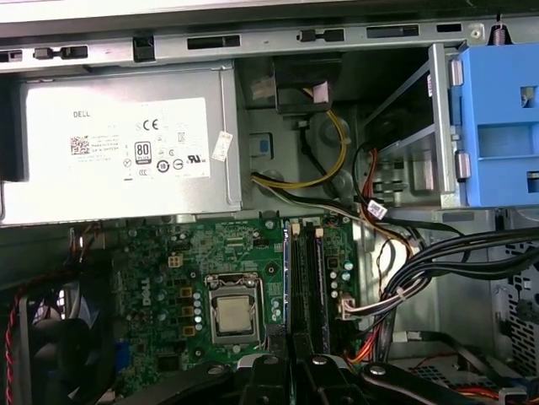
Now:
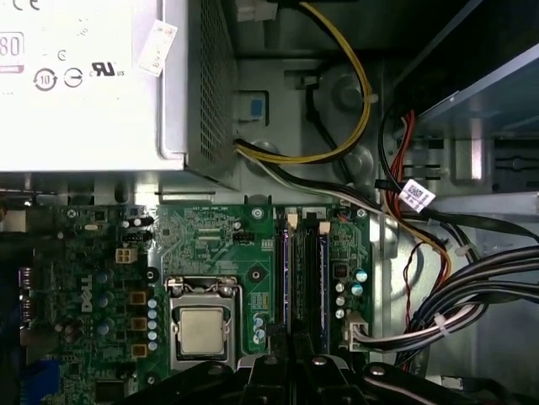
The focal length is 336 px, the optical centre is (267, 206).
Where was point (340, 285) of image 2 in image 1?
[333, 273]
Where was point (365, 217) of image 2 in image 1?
[348, 222]
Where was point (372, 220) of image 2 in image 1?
[354, 224]
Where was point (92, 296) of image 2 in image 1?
[150, 293]
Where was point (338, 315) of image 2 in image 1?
[333, 295]
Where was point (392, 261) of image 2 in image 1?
[372, 253]
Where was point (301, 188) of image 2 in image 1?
[301, 204]
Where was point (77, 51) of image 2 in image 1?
[179, 150]
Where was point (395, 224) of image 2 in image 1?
[371, 226]
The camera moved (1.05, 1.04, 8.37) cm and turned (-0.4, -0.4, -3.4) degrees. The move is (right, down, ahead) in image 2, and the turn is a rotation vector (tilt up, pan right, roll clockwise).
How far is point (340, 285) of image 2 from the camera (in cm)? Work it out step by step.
In image 1: (333, 273)
Lens distortion: small
With the camera's turn undone = (333, 273) rotated by (0.4, 0.4, 3.4) degrees = (331, 275)
Shift in y = 275 − 285 = -10 px
Pixels from centre = 275 − 206 = 69 px
Depth = (focal length × move down − pixels from centre × move ahead) ÷ shift = (336 × 1.04 − 69 × 8.37) ÷ (-10) = (349.44 − 577.53) ÷ (-10) = -228.09 ÷ (-10) = 22.8 cm
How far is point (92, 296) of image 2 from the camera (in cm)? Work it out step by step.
In image 1: (150, 293)
Lens distortion: small
With the camera's turn undone = (150, 293) rotated by (0.4, 0.4, 3.4) degrees = (148, 283)
Shift in x = 148 − 92 = 56 px
Pixels from centre = 148 − 267 = -119 px
Depth = (focal length × move right − pixels from centre × move ahead) ÷ shift = (336 × 1.05 − (-119) × 8.37) ÷ 56 = (352.8 − (-996.03)) ÷ 56 = 1348.83 ÷ 56 = 24.1 cm
